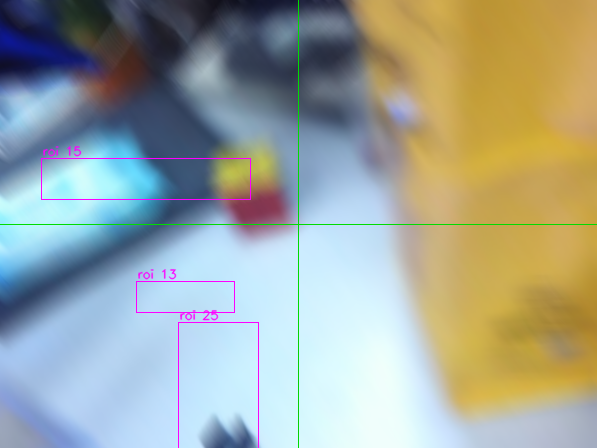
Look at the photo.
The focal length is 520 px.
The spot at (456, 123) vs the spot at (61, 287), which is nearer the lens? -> The spot at (456, 123).
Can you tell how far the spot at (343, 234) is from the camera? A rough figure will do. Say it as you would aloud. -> Four hundred seventy-seven millimetres.
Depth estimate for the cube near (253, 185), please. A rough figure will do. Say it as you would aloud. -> Four hundred sixty-four millimetres.
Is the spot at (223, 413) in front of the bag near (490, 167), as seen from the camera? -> No.
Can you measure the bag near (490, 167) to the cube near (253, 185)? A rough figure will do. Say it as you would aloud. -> Two hundred ninety-one millimetres.
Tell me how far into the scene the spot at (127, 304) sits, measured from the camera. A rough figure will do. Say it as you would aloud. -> Four hundred seventy-nine millimetres.
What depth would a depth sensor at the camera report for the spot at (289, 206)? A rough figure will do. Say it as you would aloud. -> Four hundred ninety-nine millimetres.
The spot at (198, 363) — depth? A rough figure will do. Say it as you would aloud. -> Four hundred sixteen millimetres.
